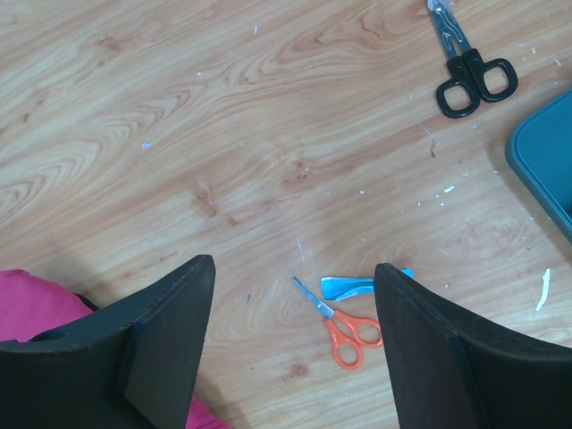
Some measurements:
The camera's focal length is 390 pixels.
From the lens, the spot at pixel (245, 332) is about 0.34 m away.
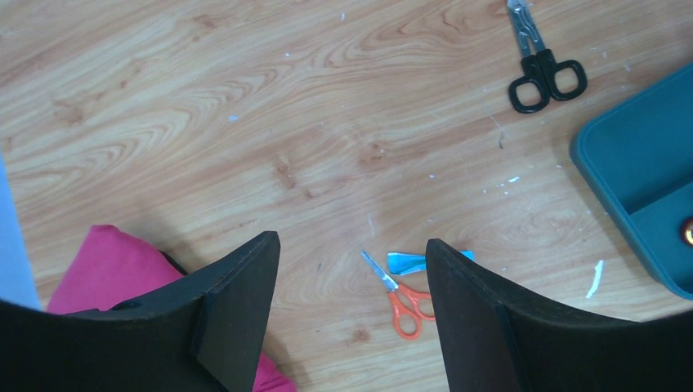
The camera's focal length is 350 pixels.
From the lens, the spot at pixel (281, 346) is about 0.34 m away.
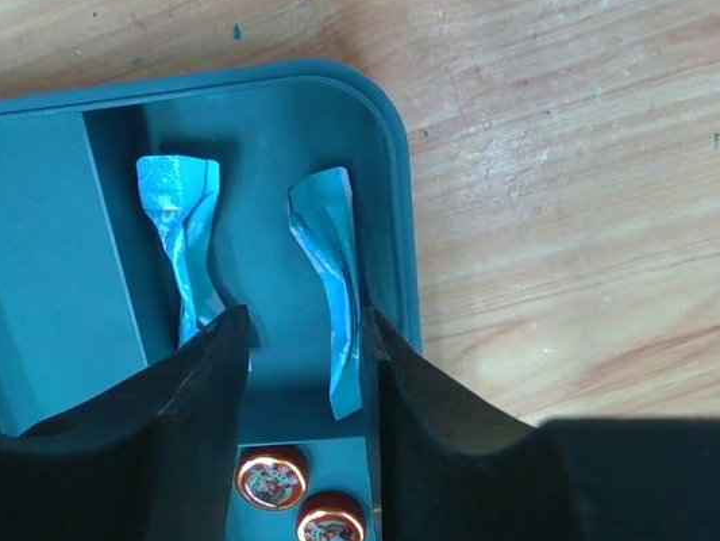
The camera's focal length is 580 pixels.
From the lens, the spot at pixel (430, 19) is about 0.15 m away.
